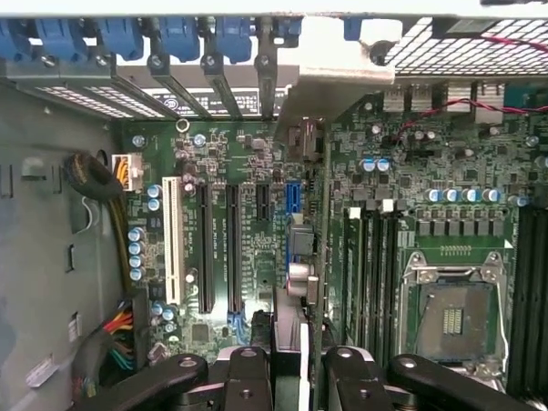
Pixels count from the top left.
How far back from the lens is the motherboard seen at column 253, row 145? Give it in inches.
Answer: 9.6 inches
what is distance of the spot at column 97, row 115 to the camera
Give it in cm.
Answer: 20.8 centimetres
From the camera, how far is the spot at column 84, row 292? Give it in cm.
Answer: 20.3 centimetres
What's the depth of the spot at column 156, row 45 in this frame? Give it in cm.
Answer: 13.2 centimetres
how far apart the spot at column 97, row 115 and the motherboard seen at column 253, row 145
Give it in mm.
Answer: 97 millimetres
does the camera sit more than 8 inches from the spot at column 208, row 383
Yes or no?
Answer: no
